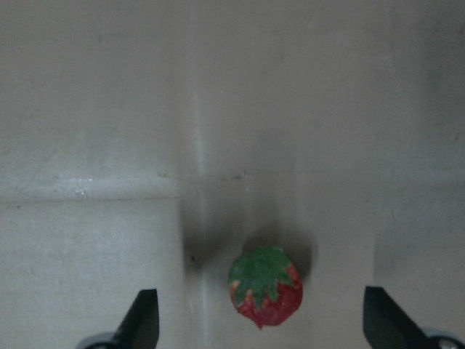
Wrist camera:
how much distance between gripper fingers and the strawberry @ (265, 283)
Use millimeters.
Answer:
About 25 millimeters
